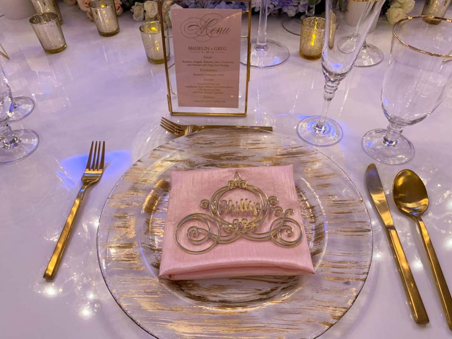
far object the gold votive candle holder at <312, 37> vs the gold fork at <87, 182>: the gold votive candle holder
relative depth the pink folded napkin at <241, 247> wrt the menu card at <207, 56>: -145mm
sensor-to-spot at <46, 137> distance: 681mm
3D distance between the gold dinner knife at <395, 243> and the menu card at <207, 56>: 348mm
